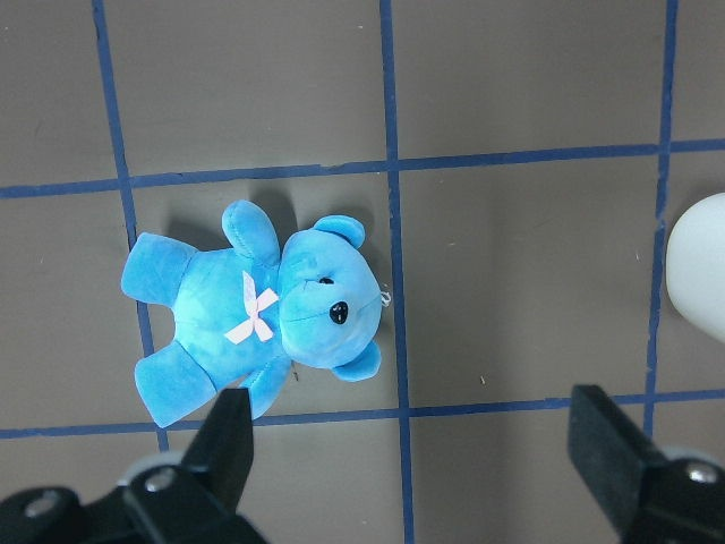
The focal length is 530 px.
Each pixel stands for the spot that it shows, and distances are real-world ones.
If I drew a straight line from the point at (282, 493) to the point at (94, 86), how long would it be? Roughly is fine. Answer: approximately 40 centimetres
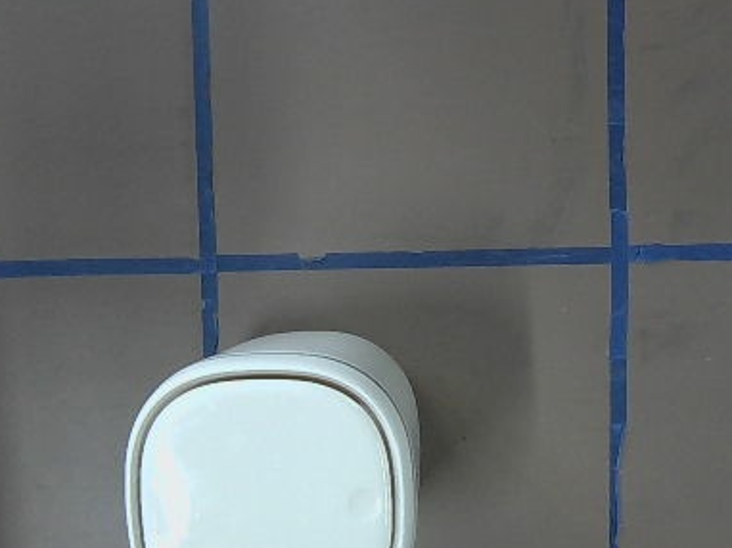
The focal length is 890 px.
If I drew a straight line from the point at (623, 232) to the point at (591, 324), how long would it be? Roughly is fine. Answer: approximately 6 centimetres
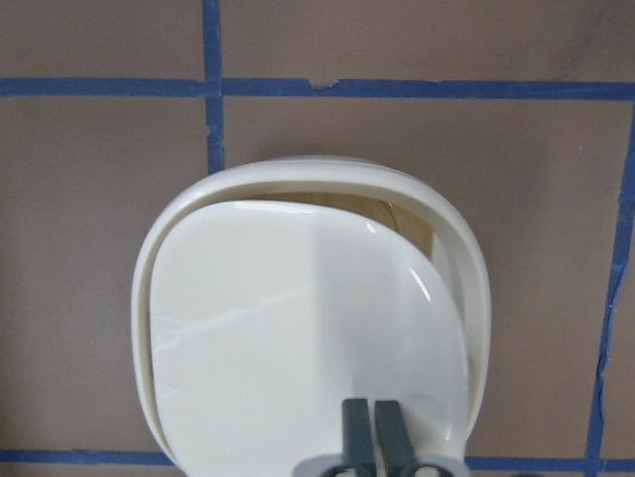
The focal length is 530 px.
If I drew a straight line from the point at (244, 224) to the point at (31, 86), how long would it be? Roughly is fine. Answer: approximately 20 centimetres
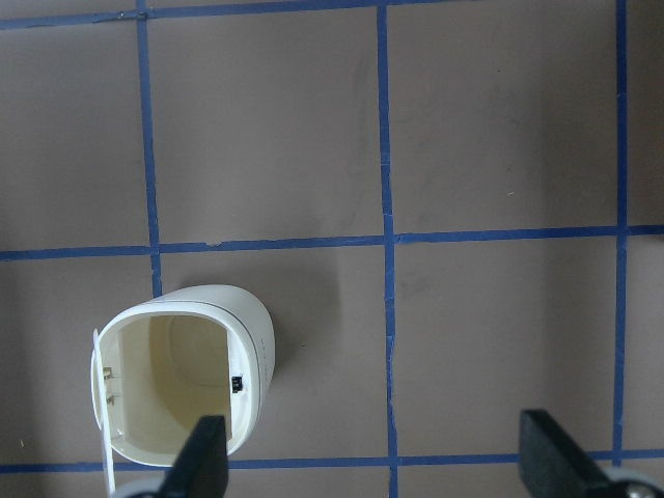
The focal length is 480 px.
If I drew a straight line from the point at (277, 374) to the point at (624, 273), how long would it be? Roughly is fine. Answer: approximately 37 centimetres
